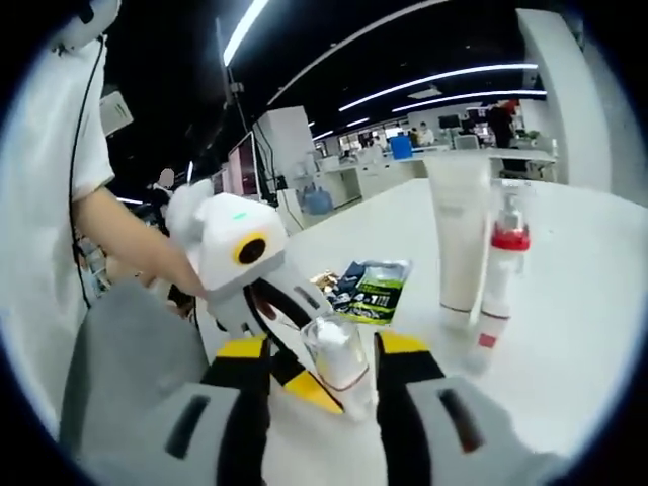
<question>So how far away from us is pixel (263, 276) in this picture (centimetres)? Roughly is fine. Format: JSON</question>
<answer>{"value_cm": 17}</answer>
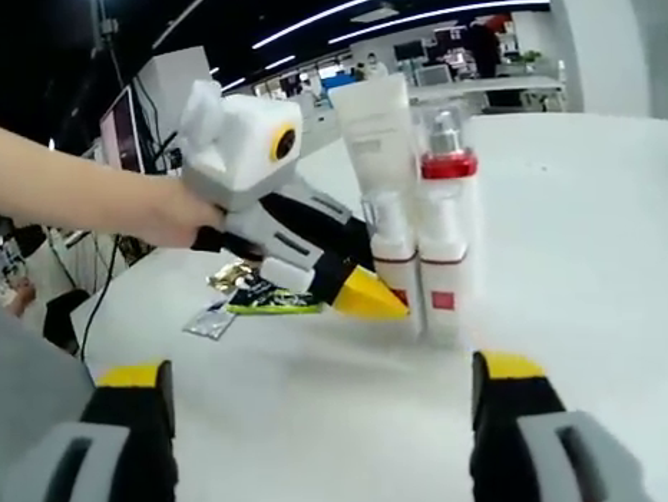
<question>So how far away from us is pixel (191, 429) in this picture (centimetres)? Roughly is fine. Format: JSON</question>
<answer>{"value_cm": 19}</answer>
